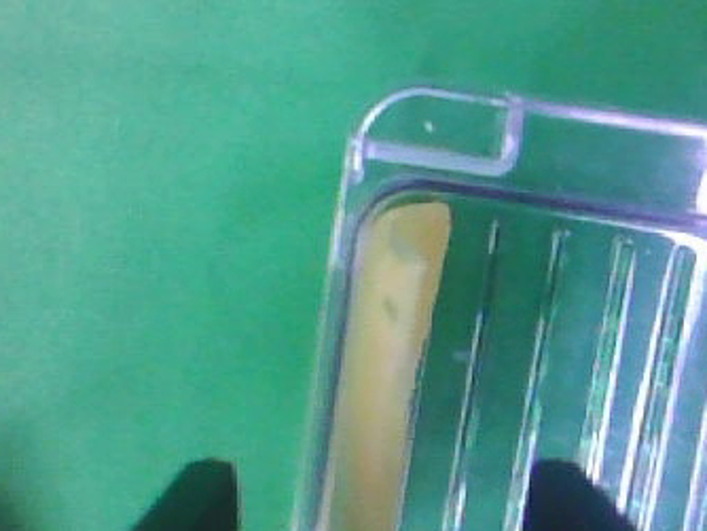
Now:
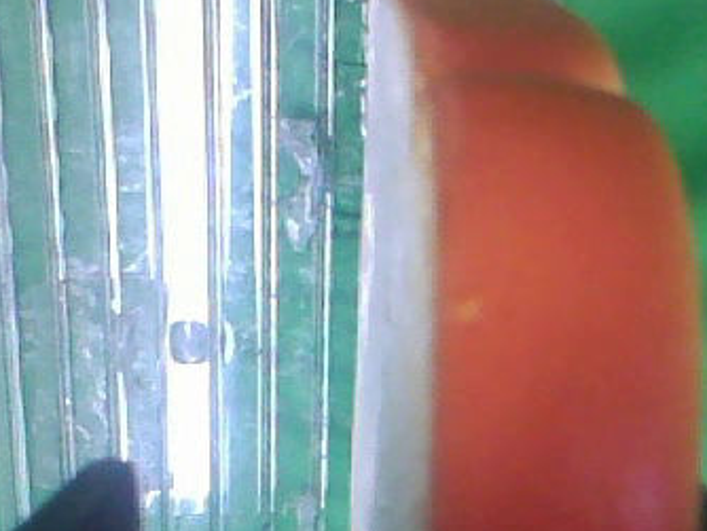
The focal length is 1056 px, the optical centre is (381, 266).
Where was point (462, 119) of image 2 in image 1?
out of view
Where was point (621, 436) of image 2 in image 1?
out of view
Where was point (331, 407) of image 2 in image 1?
out of view
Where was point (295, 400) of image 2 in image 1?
out of view
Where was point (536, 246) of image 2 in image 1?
out of view
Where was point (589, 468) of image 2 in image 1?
out of view
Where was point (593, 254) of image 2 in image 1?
out of view
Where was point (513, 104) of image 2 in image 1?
out of view
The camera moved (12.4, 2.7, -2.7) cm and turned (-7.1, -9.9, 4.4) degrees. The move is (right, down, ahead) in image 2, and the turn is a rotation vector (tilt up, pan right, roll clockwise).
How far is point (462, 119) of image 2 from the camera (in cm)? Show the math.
In image 1: out of view, so can't triangulate
Depth ≈ 7.5 cm
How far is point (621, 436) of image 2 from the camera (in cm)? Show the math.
In image 1: out of view, so can't triangulate
Depth ≈ 6.8 cm
